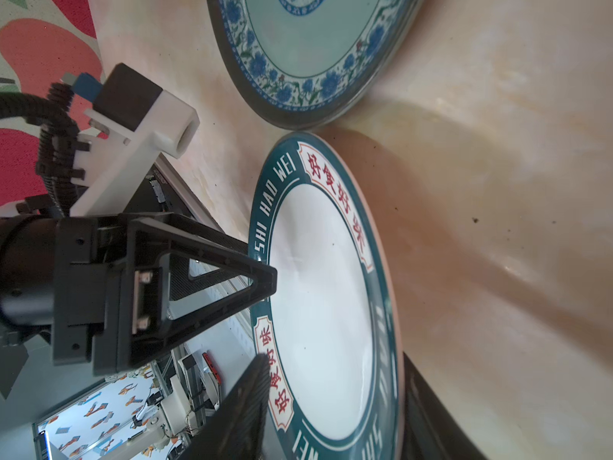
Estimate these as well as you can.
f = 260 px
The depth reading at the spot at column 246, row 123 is 20.2 cm.
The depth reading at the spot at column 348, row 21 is 10.8 cm.
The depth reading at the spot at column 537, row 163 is 7.6 cm.
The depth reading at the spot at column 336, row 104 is 11.2 cm.
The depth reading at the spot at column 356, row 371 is 13.9 cm.
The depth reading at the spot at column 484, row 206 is 9.2 cm.
